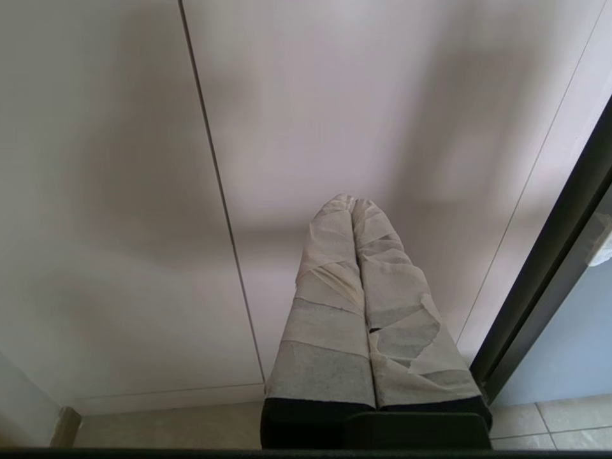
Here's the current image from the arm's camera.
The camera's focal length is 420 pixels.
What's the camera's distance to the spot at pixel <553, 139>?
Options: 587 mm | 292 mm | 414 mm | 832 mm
587 mm
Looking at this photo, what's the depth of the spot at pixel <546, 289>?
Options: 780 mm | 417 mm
780 mm
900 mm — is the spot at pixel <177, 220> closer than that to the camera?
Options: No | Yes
Yes
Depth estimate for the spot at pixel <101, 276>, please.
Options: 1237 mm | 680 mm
680 mm
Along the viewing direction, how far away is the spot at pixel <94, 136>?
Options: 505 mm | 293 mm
505 mm
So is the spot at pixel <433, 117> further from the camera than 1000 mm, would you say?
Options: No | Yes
No
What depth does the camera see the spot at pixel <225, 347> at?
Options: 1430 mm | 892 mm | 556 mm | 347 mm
892 mm
